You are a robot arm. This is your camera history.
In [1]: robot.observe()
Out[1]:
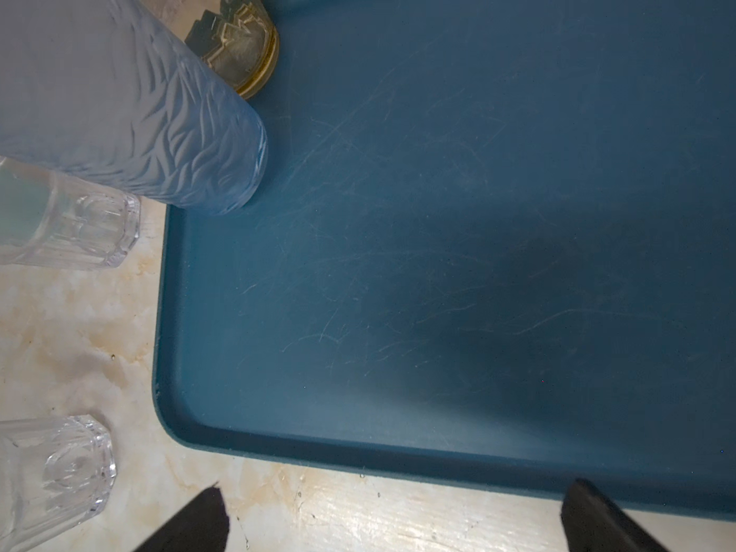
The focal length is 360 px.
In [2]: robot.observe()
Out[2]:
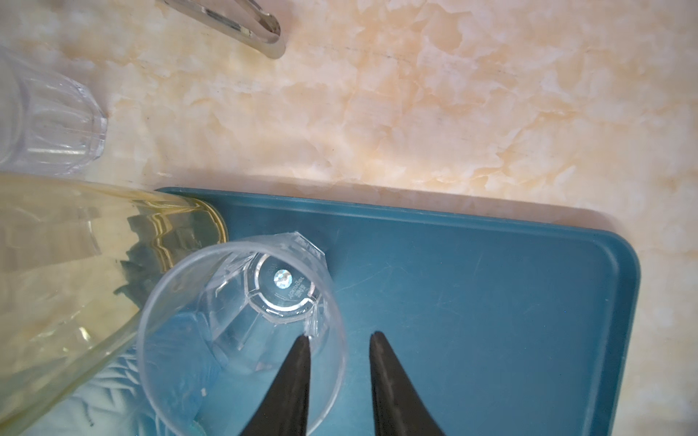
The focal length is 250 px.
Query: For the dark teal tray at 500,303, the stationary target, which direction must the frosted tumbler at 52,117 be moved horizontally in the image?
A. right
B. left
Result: A
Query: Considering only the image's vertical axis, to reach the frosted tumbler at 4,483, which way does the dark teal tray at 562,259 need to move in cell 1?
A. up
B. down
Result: B
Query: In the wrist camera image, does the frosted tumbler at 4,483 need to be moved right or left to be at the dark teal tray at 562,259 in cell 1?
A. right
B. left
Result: A
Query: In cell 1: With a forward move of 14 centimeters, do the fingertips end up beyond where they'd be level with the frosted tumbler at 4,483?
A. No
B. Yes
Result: B
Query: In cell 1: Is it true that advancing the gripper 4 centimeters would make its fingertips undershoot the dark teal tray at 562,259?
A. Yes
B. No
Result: A
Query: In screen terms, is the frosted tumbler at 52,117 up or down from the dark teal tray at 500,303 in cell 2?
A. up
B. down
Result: A
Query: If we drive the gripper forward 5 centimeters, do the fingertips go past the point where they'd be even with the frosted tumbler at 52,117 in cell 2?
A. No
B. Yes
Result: A
